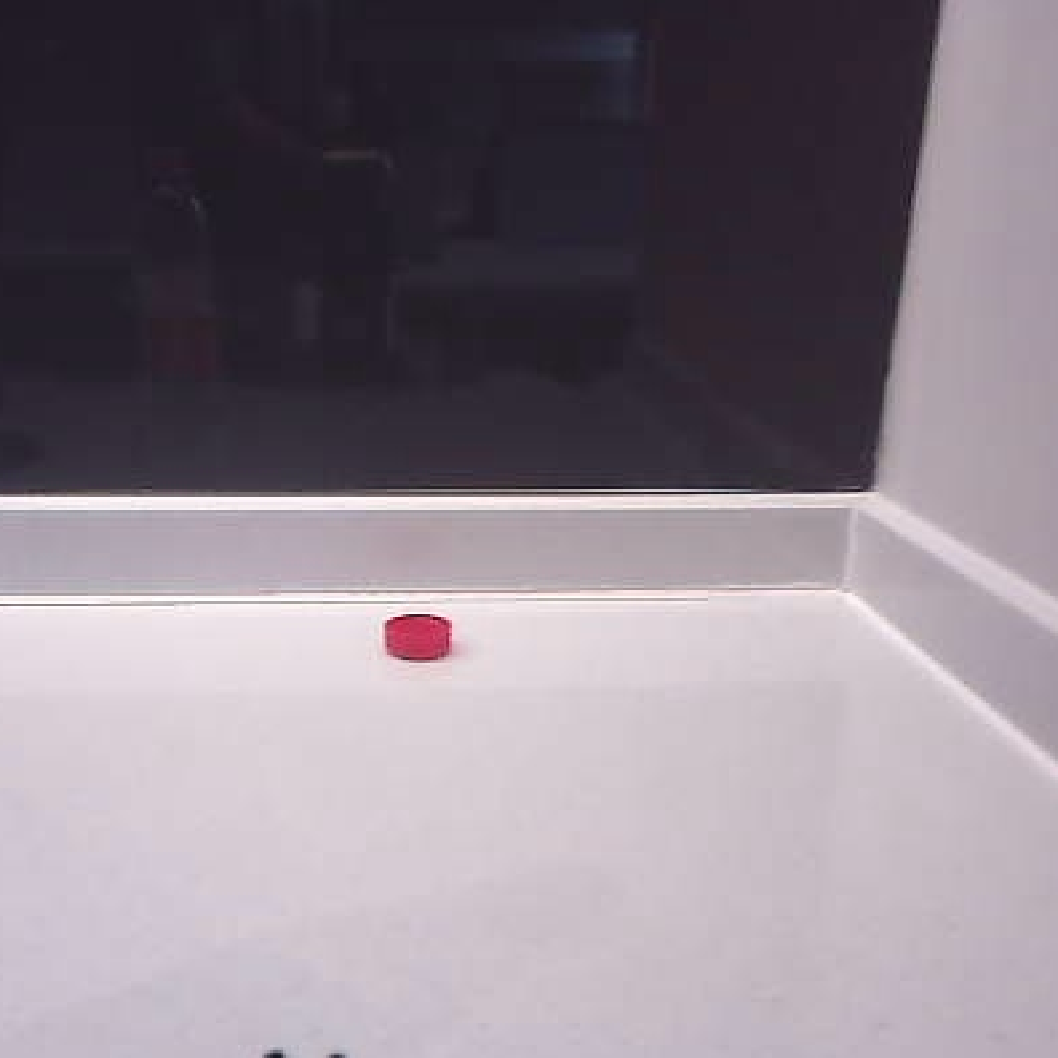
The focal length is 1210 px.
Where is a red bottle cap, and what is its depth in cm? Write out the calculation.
Location: (418, 637)
Edges: (383, 637), (452, 637)
Size in pixels = 452 - 383 = 69 px
Physical size ≈ 3.4 cm
Depth = focal length × physical size / size in pixels = 1210 × 3.4 / 69 = 59.6 cm
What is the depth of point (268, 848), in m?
0.410
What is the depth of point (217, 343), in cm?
64.0
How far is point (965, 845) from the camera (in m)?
0.422
